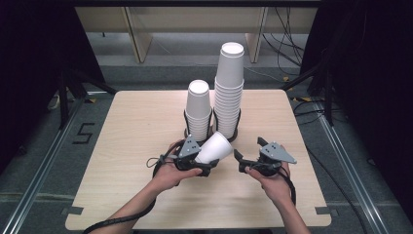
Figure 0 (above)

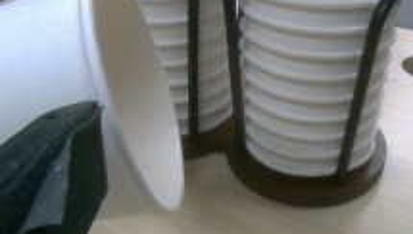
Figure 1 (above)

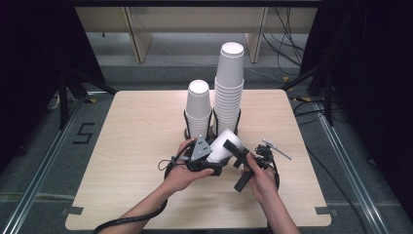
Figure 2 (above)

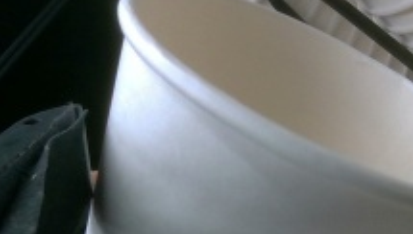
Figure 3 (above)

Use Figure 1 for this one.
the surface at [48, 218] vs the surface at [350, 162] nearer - the surface at [48, 218]
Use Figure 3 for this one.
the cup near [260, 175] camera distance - 2 inches
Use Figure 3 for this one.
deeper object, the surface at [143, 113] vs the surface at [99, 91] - the surface at [99, 91]
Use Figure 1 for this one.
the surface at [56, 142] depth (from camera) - 3 inches
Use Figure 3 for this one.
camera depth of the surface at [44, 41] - 54 inches
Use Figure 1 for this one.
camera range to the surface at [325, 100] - 8 inches
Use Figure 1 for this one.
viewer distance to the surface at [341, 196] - 10 inches
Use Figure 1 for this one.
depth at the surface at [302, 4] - 7 inches
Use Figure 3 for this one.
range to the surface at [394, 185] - 2 inches
